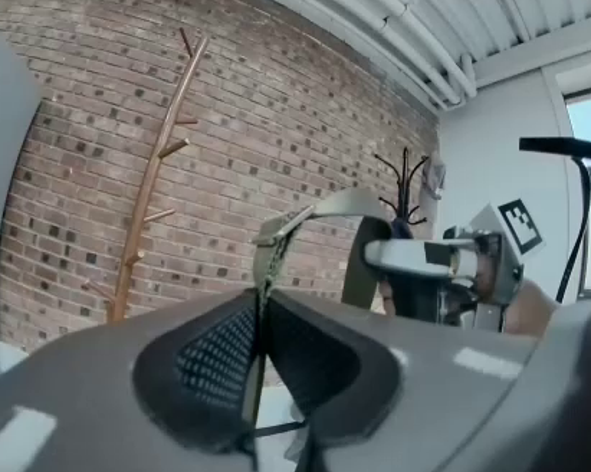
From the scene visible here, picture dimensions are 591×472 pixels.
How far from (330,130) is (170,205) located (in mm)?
903

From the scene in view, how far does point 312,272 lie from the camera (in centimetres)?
114.1

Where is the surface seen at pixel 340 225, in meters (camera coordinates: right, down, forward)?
(0.243, -0.055, 1.194)

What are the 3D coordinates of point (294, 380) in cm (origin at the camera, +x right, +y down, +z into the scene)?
(0.1, 7.1, 10.1)

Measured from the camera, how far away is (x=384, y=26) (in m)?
0.899

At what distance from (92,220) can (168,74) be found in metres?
0.693

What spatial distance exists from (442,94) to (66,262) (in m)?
2.613

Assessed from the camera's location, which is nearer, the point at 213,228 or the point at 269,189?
the point at 213,228

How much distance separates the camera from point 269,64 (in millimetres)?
873

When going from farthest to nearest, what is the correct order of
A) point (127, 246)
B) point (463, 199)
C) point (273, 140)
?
point (463, 199) → point (273, 140) → point (127, 246)

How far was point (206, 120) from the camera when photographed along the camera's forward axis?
771 mm

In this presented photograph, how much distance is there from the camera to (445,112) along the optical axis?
5.616 feet

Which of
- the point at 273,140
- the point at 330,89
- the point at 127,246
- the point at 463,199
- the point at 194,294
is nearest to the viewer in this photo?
the point at 127,246

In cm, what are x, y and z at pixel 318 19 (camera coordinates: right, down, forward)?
(20.5, -134.7, 96.2)

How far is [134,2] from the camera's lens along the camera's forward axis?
0.466 metres

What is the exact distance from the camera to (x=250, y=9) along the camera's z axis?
76.6cm

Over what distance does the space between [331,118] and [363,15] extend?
67.1cm

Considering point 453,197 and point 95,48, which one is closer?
point 95,48

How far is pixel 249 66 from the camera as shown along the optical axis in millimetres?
824

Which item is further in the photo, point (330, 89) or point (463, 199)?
point (463, 199)

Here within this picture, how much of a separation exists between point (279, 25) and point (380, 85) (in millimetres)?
842

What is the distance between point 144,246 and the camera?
0.729 m

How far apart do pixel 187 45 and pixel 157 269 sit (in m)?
0.805
